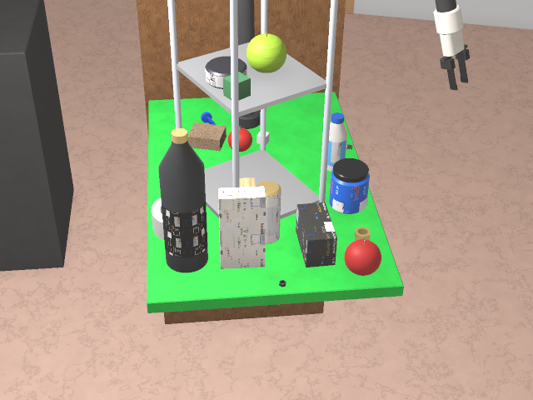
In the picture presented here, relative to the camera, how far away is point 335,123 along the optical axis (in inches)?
75.76

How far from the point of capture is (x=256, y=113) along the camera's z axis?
84.11 inches

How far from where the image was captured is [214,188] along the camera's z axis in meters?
1.912

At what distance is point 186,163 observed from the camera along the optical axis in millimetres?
1553

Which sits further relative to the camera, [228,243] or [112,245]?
[112,245]

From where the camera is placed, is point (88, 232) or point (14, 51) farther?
point (88, 232)

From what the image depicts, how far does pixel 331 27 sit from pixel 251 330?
4.505 feet

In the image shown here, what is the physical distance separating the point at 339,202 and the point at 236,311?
1030mm

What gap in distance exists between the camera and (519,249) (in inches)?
121.94

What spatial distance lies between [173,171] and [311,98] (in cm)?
80.8

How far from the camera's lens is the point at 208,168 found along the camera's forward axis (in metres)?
1.977

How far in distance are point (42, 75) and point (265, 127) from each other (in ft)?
3.548

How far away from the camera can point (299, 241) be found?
1768 millimetres

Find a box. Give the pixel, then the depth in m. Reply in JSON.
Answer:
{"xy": [207, 136], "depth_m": 2.050}

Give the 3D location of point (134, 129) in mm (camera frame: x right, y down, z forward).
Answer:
(-597, -318, 3743)

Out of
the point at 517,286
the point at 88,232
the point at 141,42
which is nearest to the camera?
the point at 141,42

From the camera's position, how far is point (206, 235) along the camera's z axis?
5.508 ft

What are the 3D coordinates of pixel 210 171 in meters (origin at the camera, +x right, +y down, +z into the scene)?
(-0.134, -0.068, 1.969)
